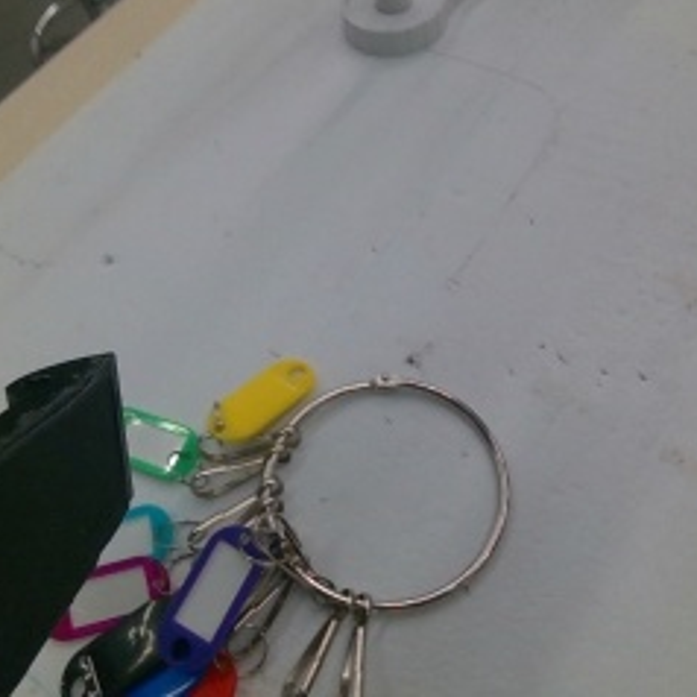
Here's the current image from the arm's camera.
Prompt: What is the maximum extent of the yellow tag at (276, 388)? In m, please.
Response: 0.047 m

